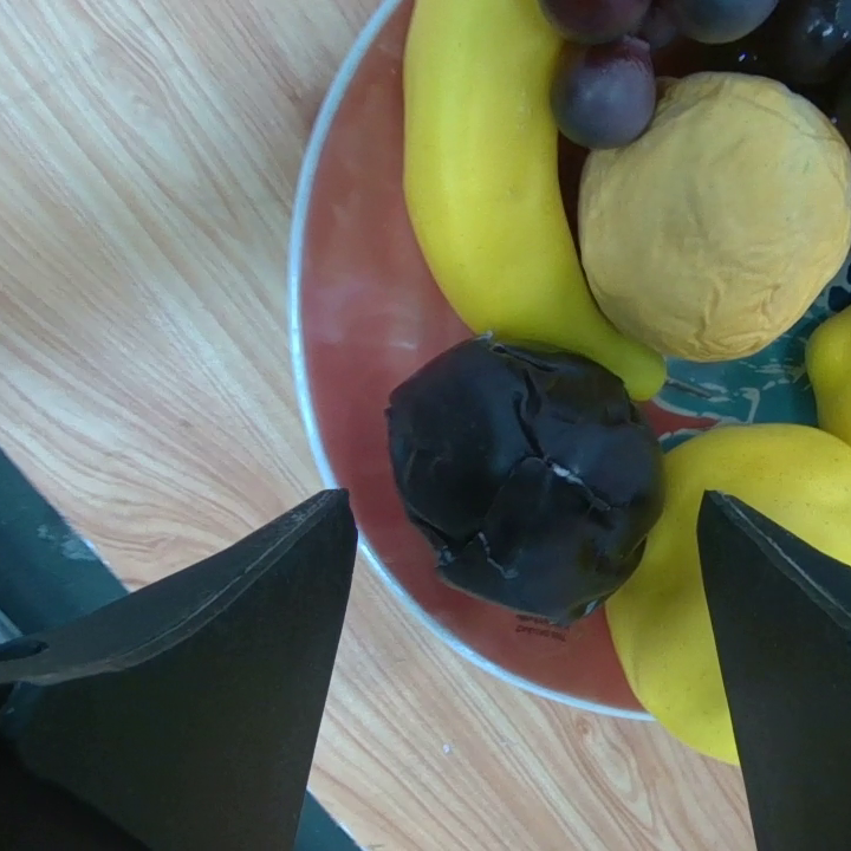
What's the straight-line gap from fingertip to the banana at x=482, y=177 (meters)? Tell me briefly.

Around 0.067 m to the banana at x=482, y=177.

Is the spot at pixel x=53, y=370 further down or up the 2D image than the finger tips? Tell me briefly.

In the 2D image, the spot at pixel x=53, y=370 appears further up.

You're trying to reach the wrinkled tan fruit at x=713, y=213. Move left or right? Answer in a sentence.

Pretty sure it's right.

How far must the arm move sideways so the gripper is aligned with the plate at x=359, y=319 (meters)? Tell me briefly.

Maybe 0.039 m left.

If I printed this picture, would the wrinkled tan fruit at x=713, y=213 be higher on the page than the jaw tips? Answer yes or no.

Yes.

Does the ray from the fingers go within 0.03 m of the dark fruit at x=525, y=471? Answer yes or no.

yes

